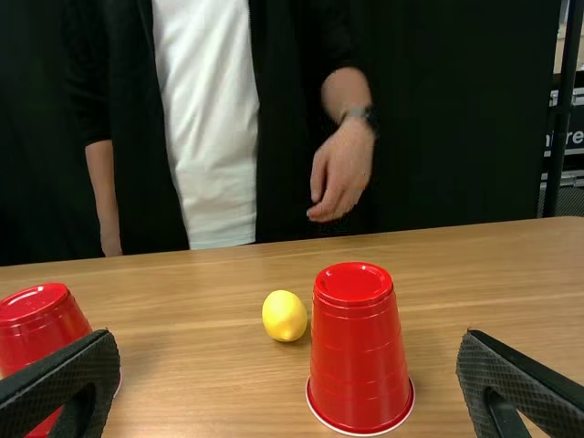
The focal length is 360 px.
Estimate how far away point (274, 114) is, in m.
0.616
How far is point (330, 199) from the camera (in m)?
0.526
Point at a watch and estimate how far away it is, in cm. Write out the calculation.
Position in the image: (366, 113)
Edges: (349, 110), (379, 124)
Apparent size = sqrt((379 - 349)^2 + (124 - 110)^2) = 33 px
Actual size ≈ 5.2 cm
Depth = focal length * actual size / apparent size = 360 * 5.2 / 33 = 56.7 cm
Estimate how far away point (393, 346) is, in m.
0.272
